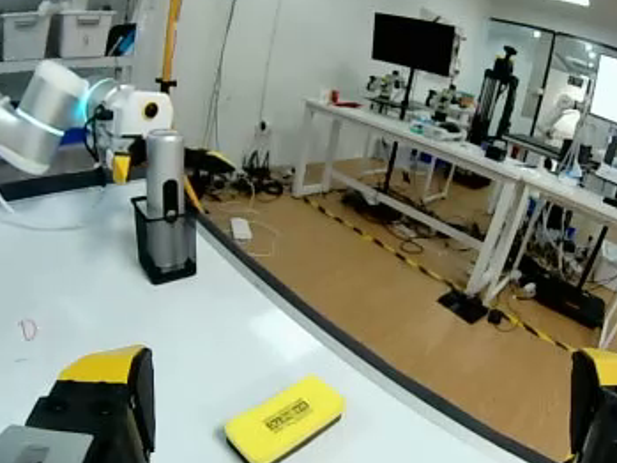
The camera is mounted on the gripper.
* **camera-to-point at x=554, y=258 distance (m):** 2.33
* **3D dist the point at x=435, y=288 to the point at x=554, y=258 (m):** 1.16
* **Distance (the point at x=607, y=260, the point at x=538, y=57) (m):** 3.99
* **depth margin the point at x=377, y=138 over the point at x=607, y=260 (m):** 2.15
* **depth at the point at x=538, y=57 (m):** 4.40
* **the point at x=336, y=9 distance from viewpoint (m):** 2.95
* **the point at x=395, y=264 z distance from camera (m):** 2.17
